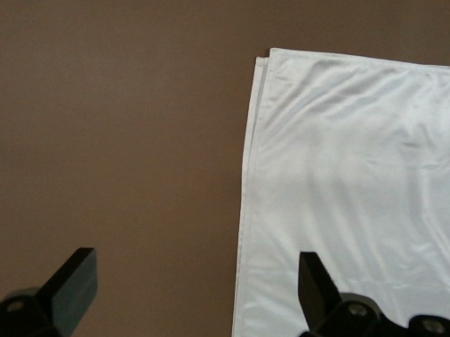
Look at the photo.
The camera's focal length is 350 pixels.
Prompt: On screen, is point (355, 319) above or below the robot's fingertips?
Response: below

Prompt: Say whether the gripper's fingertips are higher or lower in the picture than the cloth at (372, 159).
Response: lower

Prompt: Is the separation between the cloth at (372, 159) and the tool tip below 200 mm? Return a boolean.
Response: false

